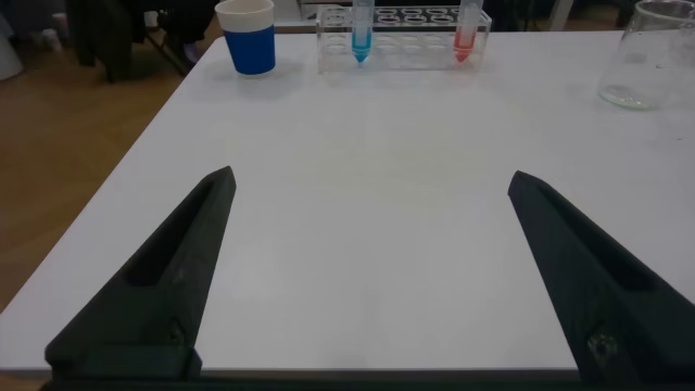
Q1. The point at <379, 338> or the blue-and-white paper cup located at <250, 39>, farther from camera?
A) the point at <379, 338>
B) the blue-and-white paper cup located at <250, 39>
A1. B) the blue-and-white paper cup located at <250, 39>

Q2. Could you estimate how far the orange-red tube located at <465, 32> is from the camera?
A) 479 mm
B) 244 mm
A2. A) 479 mm

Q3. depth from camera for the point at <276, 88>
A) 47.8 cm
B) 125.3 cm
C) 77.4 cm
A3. A) 47.8 cm

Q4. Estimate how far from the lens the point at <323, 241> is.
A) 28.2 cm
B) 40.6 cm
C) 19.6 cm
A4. A) 28.2 cm

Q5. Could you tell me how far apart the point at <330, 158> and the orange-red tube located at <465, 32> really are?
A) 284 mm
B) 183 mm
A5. A) 284 mm

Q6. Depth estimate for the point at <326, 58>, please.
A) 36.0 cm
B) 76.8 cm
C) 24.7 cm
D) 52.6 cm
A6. D) 52.6 cm

